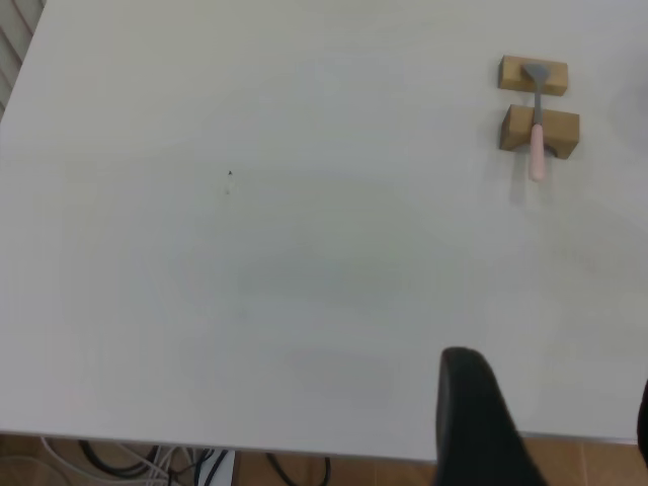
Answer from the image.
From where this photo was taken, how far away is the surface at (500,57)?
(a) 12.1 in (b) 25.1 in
(b)
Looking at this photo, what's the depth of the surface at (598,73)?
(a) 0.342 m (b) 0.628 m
(b)
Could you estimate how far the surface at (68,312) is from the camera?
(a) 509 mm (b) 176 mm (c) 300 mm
(a)
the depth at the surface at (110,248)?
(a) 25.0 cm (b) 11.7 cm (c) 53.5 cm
(c)
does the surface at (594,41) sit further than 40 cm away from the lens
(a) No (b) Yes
(b)
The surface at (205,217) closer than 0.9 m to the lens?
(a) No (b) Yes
(b)
